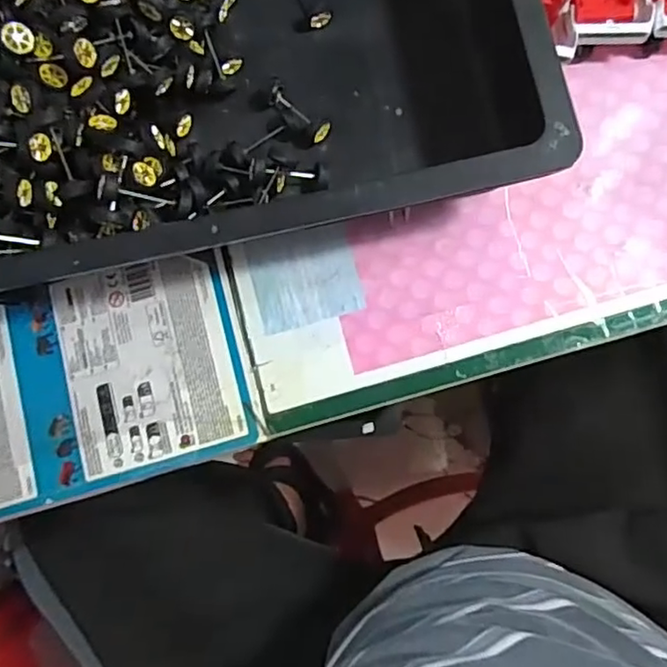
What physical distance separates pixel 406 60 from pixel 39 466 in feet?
1.193

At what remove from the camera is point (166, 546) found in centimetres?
64.8

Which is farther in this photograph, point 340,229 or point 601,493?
point 601,493

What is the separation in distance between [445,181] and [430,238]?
0.086 meters

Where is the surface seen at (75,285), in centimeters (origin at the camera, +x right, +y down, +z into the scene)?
(-17.4, -3.7, 42.0)

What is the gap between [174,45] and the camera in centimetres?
37.3

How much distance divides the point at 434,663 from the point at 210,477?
39.1 cm

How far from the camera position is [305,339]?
401mm

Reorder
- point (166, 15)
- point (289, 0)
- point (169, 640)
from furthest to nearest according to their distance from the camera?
point (169, 640), point (289, 0), point (166, 15)

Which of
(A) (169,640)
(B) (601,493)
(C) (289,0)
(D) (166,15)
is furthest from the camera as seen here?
(A) (169,640)

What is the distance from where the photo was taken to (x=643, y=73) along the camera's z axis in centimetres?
37.8

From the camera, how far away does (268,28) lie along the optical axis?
0.406m

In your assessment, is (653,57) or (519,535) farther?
(519,535)

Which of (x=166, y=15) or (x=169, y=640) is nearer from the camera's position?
(x=166, y=15)

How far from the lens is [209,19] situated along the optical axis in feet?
1.241

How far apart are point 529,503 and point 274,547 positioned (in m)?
0.364

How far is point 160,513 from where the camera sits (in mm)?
655

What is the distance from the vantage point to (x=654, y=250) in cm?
37.6

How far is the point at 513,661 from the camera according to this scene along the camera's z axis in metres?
0.338

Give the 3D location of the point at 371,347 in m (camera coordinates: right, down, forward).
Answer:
(0.027, 0.005, 0.396)

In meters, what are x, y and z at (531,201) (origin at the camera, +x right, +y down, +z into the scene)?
(0.135, -0.092, 0.387)

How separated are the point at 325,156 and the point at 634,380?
1.008 ft

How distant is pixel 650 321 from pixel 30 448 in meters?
0.410
